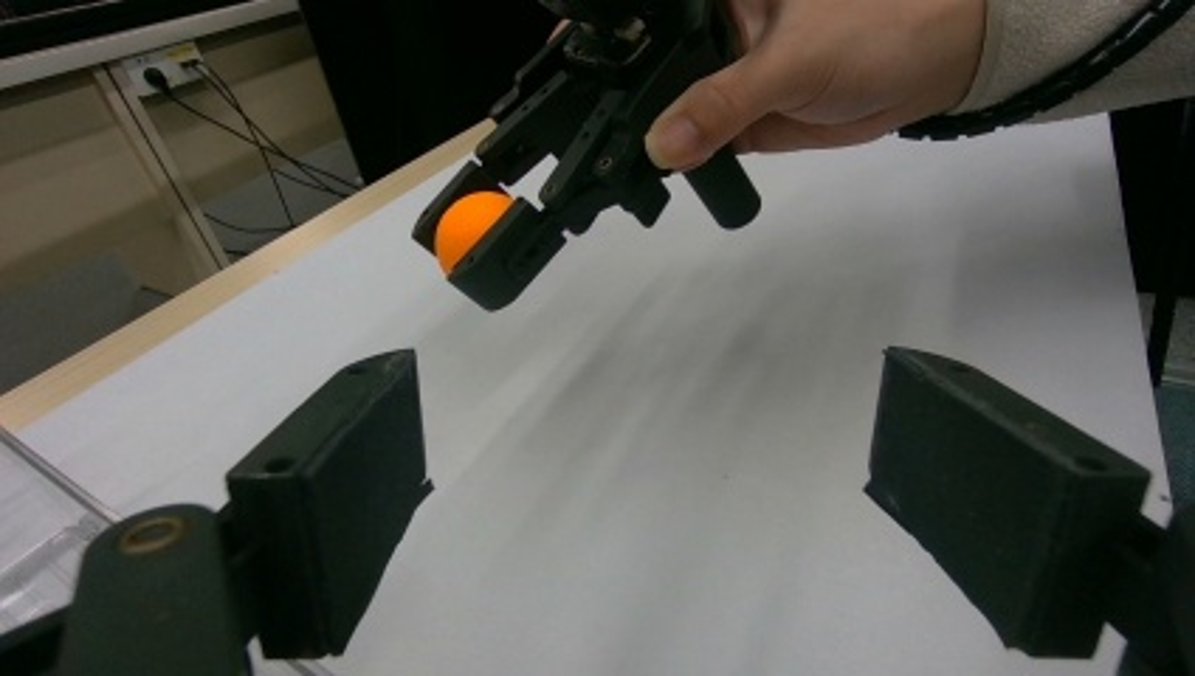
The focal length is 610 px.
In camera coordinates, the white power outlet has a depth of 119.2 centimeters.
